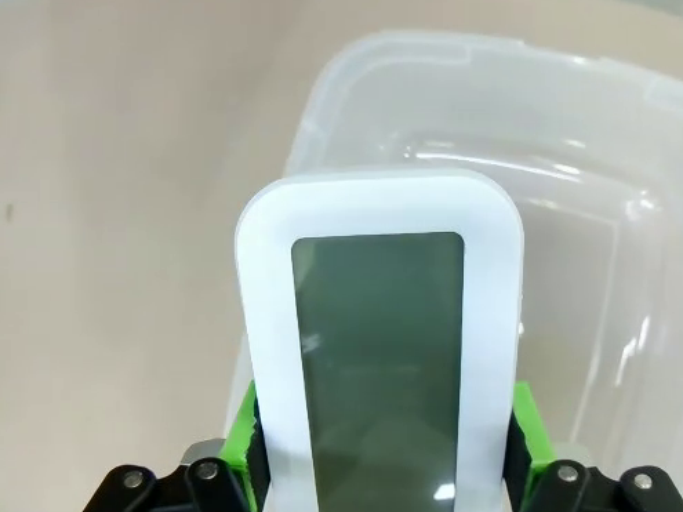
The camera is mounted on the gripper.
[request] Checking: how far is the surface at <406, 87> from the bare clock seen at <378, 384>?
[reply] 17.0 centimetres.
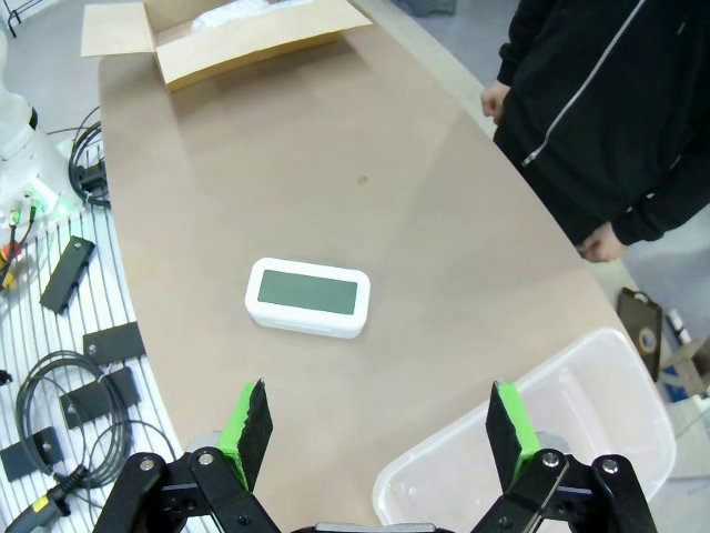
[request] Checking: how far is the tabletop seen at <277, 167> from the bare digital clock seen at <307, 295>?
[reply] 22.8 centimetres.
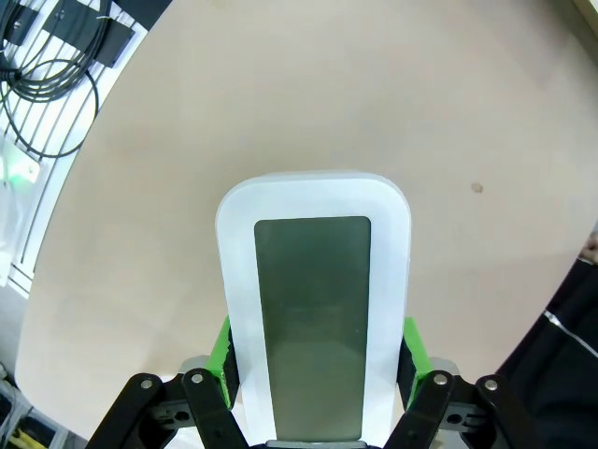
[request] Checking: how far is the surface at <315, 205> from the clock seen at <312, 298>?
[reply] 3.2 centimetres.
